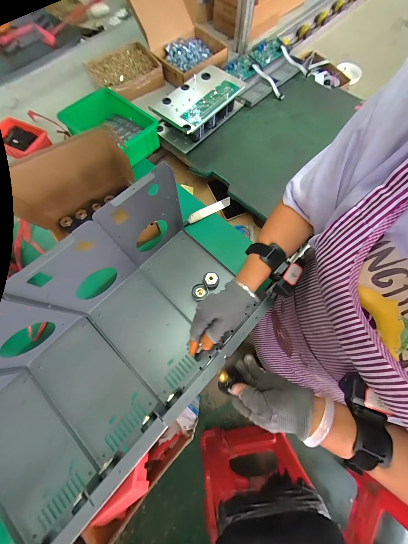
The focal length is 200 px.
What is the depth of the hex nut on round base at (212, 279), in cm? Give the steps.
Edge pixels: (211, 272), (211, 290)
Physical span ~ 4.1 cm
Apparent span = 290 - 272 = 18 px
Distance from the camera = focal length * physical span / apparent span = 200 * 4.1 / 18 = 45.6 cm
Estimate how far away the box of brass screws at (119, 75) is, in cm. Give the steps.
Edge pixels: (97, 86), (157, 60)
Physical span ~ 21.4 cm
Apparent span = sqrt((157 - 97)**2 + (86 - 60)**2) = 65 px
Distance from the camera = focal length * physical span / apparent span = 200 * 21.4 / 65 = 65.8 cm
